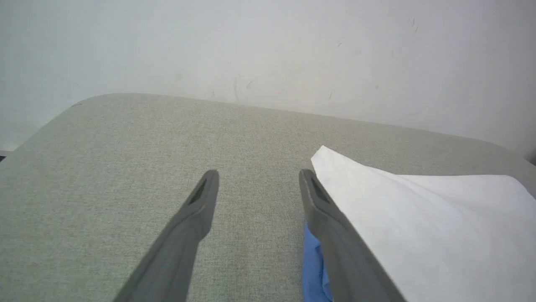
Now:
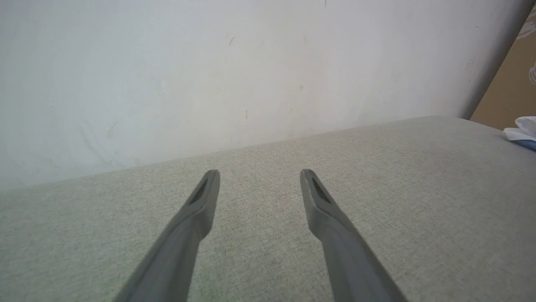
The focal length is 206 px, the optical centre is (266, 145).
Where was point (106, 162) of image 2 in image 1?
[239, 101]
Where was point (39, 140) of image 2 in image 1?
[214, 79]
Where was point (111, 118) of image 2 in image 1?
[253, 77]
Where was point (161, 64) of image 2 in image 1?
[292, 51]
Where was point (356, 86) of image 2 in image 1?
[422, 97]
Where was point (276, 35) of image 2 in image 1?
[369, 46]
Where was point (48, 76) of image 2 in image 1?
[233, 45]
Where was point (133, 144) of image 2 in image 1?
[257, 95]
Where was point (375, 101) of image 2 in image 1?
[436, 114]
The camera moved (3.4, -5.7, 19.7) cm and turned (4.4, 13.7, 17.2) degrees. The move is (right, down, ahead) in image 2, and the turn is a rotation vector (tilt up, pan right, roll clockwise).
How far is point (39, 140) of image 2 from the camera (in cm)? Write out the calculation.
Match in image 1: (214, 79)
Lens distortion: too large to triangulate
Estimated depth: about 27.0 cm
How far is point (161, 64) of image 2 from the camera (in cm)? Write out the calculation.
Match in image 1: (292, 51)
Lens distortion: small
Without the rotation = (292, 51) rotated by (-4.4, -13.7, -17.2) degrees = (217, 72)
Shift in x = 217 - 161 = 56 px
Pixels from centre = 217 - 266 = -49 px
Depth = (focal length * move right - pixels from centre * move ahead) / shift = (206 * 3.4 - (-49) * 19.7) / 56 = (700.4 - (-965.3)) / 56 = 1665.7 / 56 = 29.7 cm
